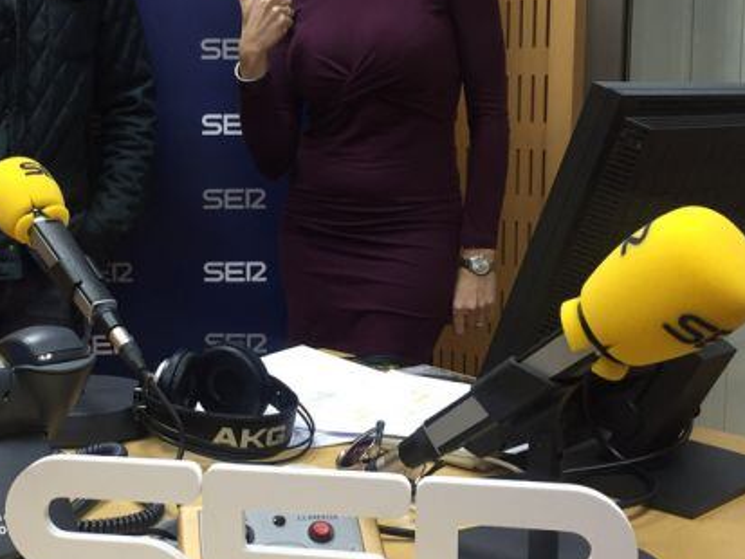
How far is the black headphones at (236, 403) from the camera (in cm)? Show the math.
Edges: (137, 411), (308, 411)
Actual size ≈ 22.6 cm
Size in the image = 308 - 137 = 171 px
Focal length ≈ 1130 px
Distance = focal length · actual size / size in the image = 1130 · 22.6 / 171 = 149.3 cm
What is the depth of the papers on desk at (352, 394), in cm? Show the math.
Edges: (261, 359), (449, 403)
Actual size ≈ 28.3 cm
Size in the image = √((449 - 261)² + (403 - 359)²) = 193 px
Distance = focal length · actual size / size in the image = 1130 · 28.3 / 193 = 165.7 cm
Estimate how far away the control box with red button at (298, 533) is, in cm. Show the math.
Edges: (245, 527), (362, 534)
Actual size ≈ 11.8 cm
Size in the image = √((362 - 245)² + (534 - 527)²) = 117 px
Distance = focal length · actual size / size in the image = 1130 · 11.8 / 117 = 114.0 cm
